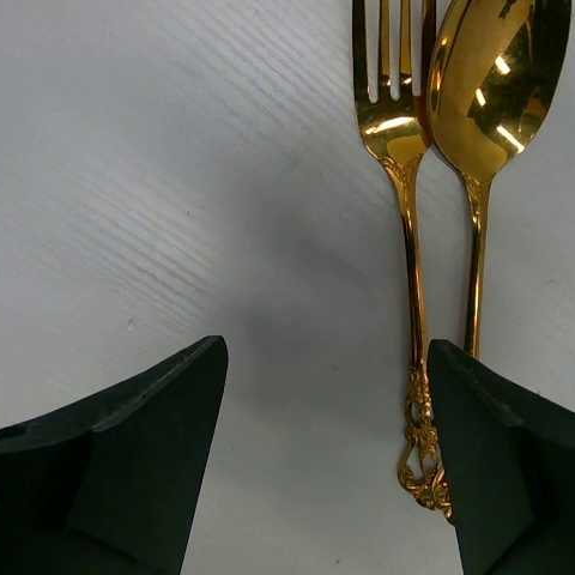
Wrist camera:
Which one, the gold fork at x=394, y=131 or the spoon at x=498, y=53, is not the leftmost of the two? the spoon
From the camera's angle, does the gold fork at x=394, y=131 head right if it's pushed away from the spoon at x=498, y=53? no
